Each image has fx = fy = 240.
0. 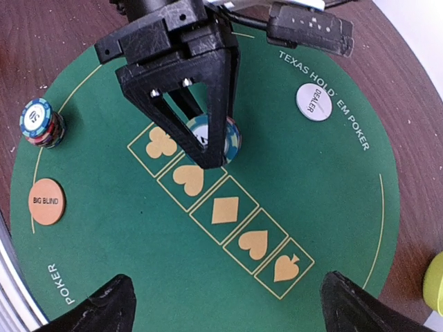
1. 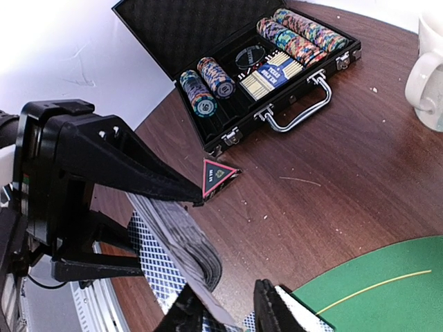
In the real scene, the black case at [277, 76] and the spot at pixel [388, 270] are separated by 30 centimetres, point to point.
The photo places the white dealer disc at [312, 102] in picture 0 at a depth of 25 centimetres.
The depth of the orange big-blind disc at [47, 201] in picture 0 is 19 centimetres.
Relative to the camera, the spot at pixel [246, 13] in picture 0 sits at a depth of 27 centimetres.
